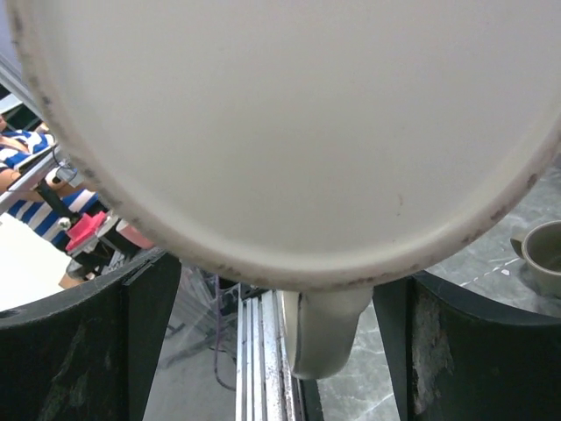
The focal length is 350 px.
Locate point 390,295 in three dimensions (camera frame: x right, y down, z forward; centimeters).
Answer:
(3.5, 2.9, 11.6)

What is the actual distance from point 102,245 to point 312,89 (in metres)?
1.467

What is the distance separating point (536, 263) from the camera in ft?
1.128

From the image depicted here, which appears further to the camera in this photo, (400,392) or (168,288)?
(168,288)

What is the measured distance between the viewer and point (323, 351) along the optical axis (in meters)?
0.091

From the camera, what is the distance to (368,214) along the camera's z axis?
0.061m

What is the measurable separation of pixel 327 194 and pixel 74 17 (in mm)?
50

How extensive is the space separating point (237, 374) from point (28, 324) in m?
0.490

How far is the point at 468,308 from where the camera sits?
76 mm

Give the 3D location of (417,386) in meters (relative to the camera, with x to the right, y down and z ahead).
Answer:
(0.038, 0.051, 0.099)

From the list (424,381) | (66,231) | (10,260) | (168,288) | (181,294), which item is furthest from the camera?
(10,260)

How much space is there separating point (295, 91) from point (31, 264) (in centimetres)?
285.2

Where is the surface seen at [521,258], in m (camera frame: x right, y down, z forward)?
(0.257, 0.055, 0.373)

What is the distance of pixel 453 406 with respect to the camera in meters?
0.080

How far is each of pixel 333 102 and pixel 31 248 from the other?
2874 millimetres

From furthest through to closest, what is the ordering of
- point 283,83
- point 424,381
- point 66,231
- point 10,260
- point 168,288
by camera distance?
point 10,260, point 66,231, point 168,288, point 424,381, point 283,83

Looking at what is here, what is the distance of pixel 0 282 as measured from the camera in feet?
7.031

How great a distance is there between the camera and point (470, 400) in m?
0.073

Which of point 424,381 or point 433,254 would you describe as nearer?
point 433,254

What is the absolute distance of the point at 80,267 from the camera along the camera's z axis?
1652 mm

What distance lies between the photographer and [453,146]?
0.196 ft

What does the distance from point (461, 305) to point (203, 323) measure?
1.330m

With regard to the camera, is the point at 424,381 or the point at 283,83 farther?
the point at 424,381
